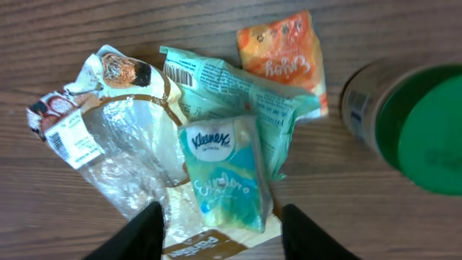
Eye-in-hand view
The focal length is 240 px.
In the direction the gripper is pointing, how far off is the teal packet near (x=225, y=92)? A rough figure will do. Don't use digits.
Nine centimetres.

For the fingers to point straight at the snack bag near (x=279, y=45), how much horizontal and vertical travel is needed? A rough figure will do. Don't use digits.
Right: three centimetres, then up: six centimetres.

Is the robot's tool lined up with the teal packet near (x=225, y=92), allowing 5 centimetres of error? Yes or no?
Yes.

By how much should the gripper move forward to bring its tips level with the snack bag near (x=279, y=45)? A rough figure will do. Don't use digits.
Ten centimetres.

